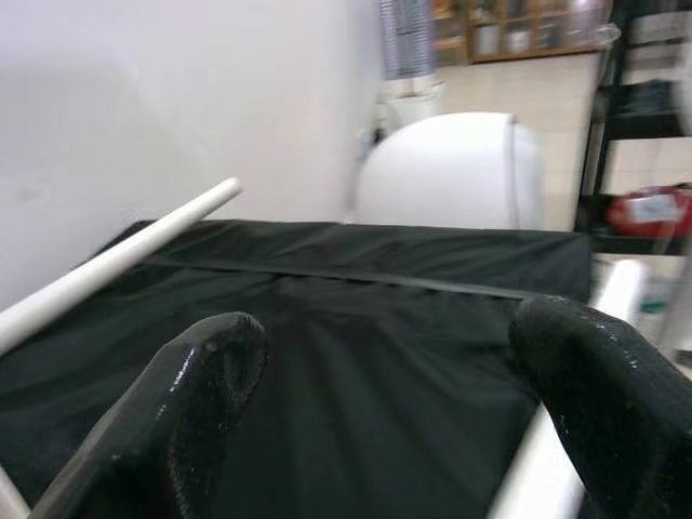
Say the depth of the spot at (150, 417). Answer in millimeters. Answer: About 61 mm.
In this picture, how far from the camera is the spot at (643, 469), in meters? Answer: About 0.06 m.
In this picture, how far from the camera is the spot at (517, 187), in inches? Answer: About 40 in.
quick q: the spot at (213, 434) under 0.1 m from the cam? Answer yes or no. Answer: Yes.
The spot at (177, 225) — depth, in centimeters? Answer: About 53 cm.
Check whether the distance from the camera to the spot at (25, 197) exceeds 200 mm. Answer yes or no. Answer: Yes.
